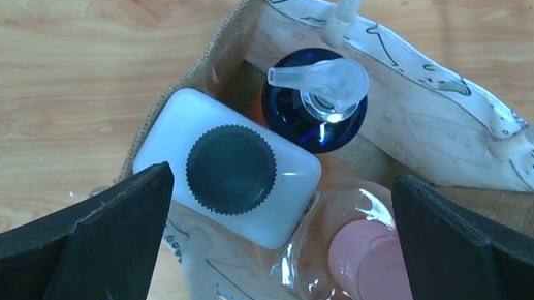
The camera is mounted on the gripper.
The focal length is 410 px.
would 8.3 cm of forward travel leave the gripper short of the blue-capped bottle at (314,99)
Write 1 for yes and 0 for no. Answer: 0
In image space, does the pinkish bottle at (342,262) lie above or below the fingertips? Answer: In the photo, the pinkish bottle at (342,262) is below the fingertips.
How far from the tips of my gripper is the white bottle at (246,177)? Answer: Something like 1.4 cm.
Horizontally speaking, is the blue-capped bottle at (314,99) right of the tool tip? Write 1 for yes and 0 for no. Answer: 1
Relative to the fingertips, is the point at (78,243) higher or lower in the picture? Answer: In the picture, the point at (78,243) appears lower than the fingertips.
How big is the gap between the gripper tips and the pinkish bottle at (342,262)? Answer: It measures 3.8 cm.
